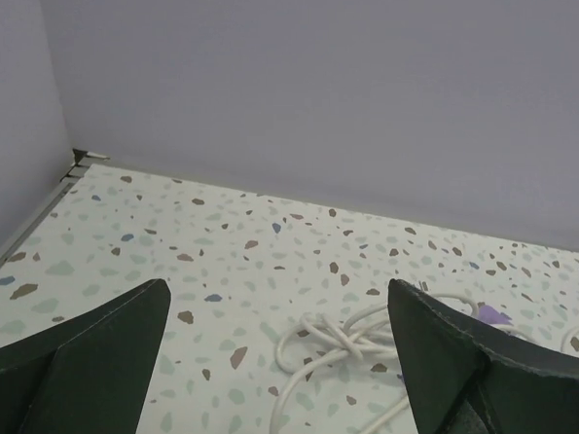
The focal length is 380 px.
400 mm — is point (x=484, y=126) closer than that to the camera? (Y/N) N
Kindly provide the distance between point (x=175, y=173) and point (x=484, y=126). About 479 mm apart.
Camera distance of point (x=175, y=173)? Point (x=175, y=173) sits about 623 mm away.
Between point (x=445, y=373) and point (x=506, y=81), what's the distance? About 528 mm.
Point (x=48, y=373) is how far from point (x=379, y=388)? 372 mm
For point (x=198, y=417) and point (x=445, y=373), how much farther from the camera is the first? Point (x=198, y=417) is farther by 244 mm.
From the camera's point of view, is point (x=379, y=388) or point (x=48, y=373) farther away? That's point (x=379, y=388).
